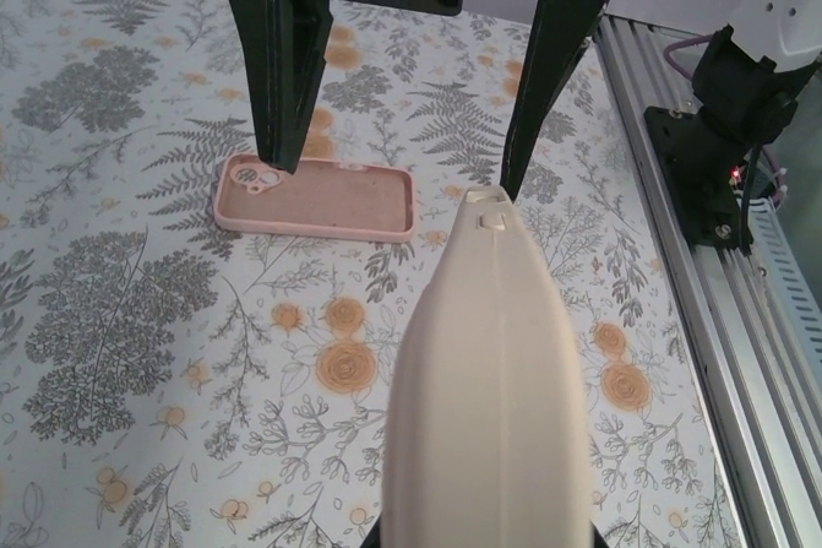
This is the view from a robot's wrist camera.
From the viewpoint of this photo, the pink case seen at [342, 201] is 43.2 cm away.
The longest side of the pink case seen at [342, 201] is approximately 15.5 cm.
